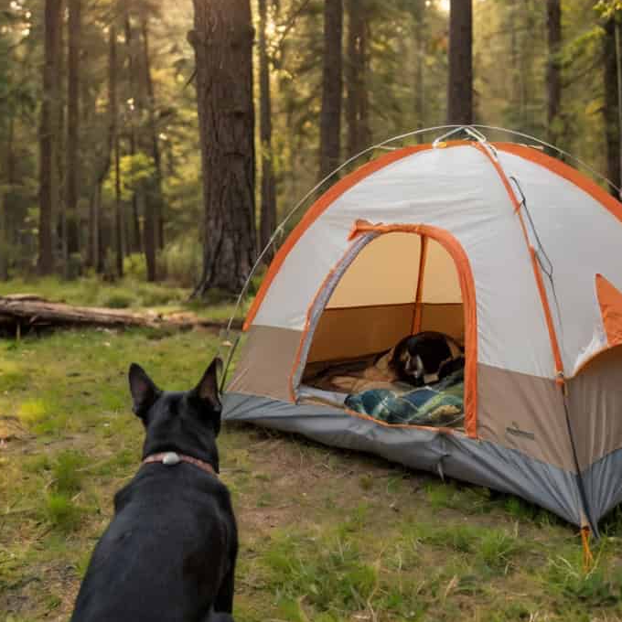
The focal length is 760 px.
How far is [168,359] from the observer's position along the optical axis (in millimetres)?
7325

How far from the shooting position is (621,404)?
410 cm

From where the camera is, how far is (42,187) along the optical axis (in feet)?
57.0

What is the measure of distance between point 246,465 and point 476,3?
3540 cm

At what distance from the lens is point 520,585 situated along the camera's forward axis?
10.4 feet

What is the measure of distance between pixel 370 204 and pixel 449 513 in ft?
7.14

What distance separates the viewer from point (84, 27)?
19.9 meters

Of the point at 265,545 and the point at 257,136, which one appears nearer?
the point at 265,545

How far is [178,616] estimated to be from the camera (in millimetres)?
2210

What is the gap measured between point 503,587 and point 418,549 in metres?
0.53

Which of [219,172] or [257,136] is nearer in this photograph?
[219,172]

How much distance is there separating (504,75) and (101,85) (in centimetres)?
2107

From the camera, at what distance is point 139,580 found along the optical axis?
2.25 m

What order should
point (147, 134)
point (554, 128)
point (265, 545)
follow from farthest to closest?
point (147, 134)
point (554, 128)
point (265, 545)

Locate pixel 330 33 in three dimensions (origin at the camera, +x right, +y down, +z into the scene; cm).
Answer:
(35, -477, 1328)

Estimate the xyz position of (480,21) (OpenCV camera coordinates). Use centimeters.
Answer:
(790, -1345, 3561)

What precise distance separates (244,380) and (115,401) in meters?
1.17

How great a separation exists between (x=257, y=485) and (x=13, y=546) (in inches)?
55.1

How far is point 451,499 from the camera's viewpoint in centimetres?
419

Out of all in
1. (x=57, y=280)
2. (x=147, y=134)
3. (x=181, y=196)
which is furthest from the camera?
(x=181, y=196)

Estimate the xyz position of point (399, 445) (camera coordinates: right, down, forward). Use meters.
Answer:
(0.53, 0.81, 4.57)

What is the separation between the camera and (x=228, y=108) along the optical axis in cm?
927

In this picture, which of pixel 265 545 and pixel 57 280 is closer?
pixel 265 545
